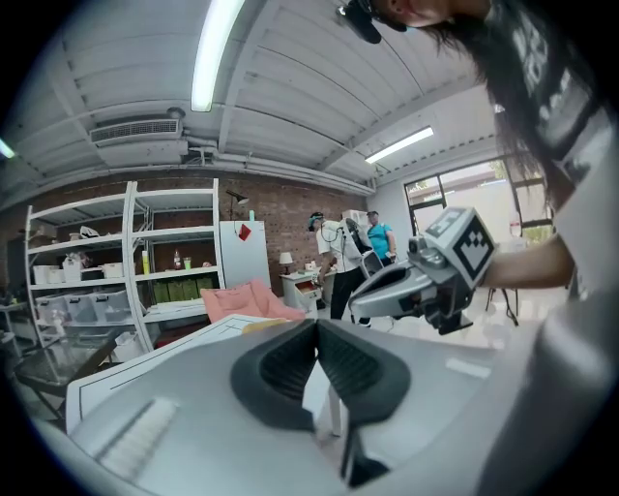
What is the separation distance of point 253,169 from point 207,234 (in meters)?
1.301

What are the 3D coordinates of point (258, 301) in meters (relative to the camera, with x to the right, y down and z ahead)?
(-0.542, 0.558, 1.401)

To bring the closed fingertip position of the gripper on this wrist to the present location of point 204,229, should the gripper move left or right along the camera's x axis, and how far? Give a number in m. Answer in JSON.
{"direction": "left", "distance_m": 1.175}

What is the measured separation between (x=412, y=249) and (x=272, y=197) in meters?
2.769

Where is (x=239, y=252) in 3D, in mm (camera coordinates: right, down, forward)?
(-855, 57, 1628)

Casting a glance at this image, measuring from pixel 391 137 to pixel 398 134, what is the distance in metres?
0.156

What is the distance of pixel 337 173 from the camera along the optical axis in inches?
137.49

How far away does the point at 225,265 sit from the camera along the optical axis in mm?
1527

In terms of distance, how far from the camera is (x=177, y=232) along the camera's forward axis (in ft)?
4.046

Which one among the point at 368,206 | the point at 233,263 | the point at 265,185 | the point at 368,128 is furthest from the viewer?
the point at 368,206

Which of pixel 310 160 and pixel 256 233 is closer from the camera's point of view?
pixel 256 233

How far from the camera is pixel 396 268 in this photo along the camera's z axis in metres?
0.203

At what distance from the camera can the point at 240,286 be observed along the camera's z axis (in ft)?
4.738

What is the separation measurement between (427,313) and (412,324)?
2077mm

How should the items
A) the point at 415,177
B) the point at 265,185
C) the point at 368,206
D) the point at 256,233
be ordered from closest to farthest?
the point at 256,233
the point at 265,185
the point at 415,177
the point at 368,206

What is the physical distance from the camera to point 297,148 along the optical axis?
2.415 meters

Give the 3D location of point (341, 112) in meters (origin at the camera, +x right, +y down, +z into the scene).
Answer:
(0.439, -1.946, 1.642)

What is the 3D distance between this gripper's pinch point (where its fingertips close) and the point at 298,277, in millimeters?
2137

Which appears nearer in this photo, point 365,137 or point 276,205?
point 365,137

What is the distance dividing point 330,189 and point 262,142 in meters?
1.956

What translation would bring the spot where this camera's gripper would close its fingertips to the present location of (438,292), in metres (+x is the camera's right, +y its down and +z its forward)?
(0.142, -0.001, 0.026)

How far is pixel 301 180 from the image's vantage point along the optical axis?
2.942 metres

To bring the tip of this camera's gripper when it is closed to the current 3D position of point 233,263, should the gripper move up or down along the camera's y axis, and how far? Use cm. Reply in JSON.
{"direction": "down", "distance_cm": 13.9}

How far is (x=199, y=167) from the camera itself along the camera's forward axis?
5.915 ft

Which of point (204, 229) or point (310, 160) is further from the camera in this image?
point (310, 160)

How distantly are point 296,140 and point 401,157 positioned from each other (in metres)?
2.518

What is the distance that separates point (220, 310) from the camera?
3.560 feet
